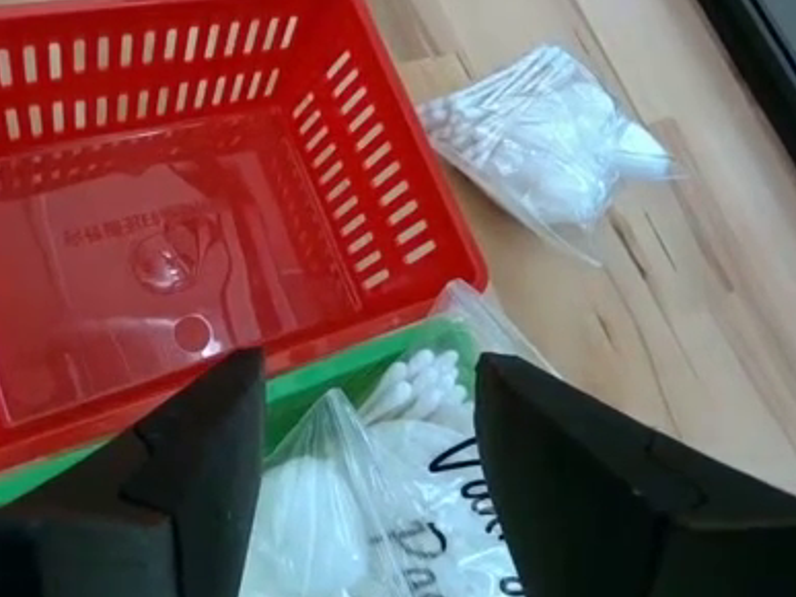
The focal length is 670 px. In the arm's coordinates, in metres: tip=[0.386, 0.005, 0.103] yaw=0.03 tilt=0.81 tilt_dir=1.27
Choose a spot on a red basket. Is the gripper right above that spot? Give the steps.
Red basket: at (149, 194)
Where the gripper would land: (222, 452)
Error right in the image ≈ -0.031 m
Error up in the image ≈ 0.084 m
Image right, in the arm's axes = (cos(yaw), sin(yaw)) = (cos(0.03), sin(0.03)) = (1.000, 0.030)
Image up, in the arm's axes = (-sin(yaw), cos(yaw)) = (-0.030, 1.000)
Move = error right × image right + error up × image up = -0.031 × (1.000, 0.030) + 0.084 × (-0.030, 1.000) = (-0.034, 0.083) m
Target = tip + move = (0.386, 0.005) + (-0.034, 0.083) = (0.352, 0.088) m
Distance to move = √((-0.034)² + 0.083²) = 0.090 m
Lined up (within 0.02 m)? 0.090 ≥ 0.02, so no
